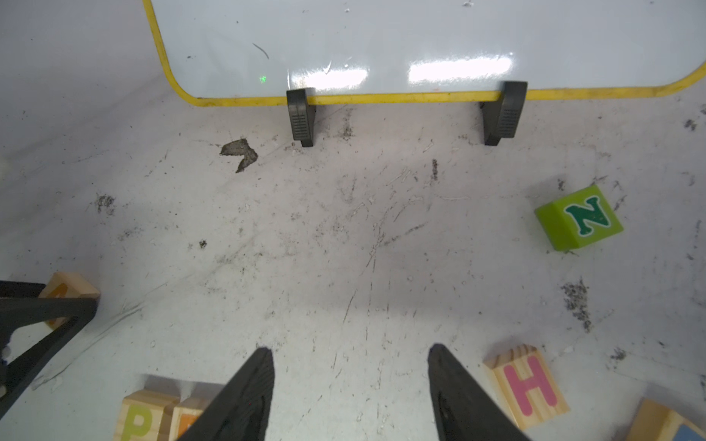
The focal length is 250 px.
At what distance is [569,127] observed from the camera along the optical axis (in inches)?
7.35

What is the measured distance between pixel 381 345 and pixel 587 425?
12.2 centimetres

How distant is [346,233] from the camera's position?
18.6 centimetres

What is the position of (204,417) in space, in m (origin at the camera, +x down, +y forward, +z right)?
(0.046, 0.064, -0.037)

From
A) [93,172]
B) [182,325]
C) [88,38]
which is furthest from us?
[88,38]

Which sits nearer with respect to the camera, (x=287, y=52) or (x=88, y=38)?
(x=287, y=52)

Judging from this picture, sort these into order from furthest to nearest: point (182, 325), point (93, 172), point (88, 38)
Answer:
point (88, 38), point (93, 172), point (182, 325)

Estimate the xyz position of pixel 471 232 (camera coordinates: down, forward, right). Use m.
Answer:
(0.008, 0.178, 0.082)

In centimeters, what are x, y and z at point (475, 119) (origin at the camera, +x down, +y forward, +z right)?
(-7.2, 19.4, 9.3)

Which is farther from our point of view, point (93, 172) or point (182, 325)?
point (93, 172)

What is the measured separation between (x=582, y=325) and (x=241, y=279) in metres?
0.23

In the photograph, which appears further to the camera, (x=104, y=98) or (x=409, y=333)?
(x=104, y=98)

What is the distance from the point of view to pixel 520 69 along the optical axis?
158mm

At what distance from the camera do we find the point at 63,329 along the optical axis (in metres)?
0.17

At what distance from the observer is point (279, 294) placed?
182mm

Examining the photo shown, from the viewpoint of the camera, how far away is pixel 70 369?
184mm

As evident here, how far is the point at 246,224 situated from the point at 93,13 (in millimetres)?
287

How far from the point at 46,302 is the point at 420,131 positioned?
0.878 ft

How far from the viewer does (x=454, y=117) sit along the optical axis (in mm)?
196

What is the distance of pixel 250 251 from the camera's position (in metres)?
0.19

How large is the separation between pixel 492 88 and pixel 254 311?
21.2 centimetres

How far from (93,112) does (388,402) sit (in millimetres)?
339

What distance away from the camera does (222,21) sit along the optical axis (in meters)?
0.17
